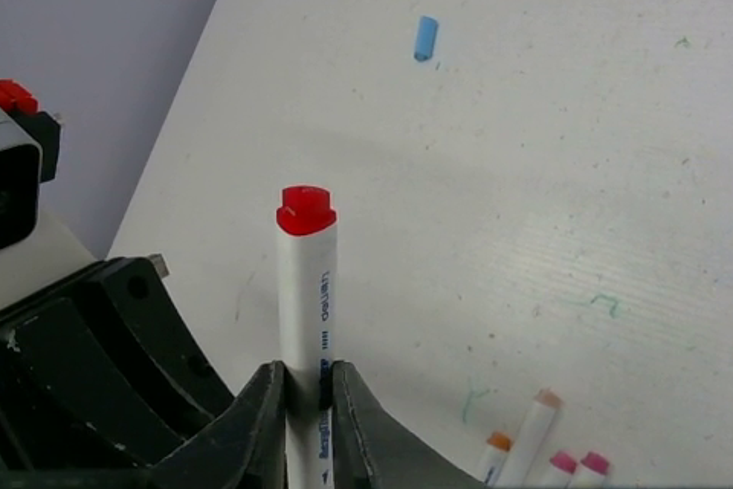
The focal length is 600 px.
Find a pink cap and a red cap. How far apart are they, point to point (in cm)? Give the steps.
Pink cap: at (561, 460), depth ≈ 29.8 cm
Red cap: at (306, 213), depth ≈ 12.2 cm
Gap in the image plane ≈ 16.2 cm
Depth gap = 29.8 - 12.2 = 17.6 cm
Total distance = sqrt(gap in the image plane^2 + depth gap^2) = sqrt(16.2^2 + 17.6^2) = 23.9 cm
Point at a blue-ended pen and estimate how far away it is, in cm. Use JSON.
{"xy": [428, 25], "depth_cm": 44.3}
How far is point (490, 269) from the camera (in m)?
0.360
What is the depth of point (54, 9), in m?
0.627
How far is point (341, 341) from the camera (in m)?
0.424
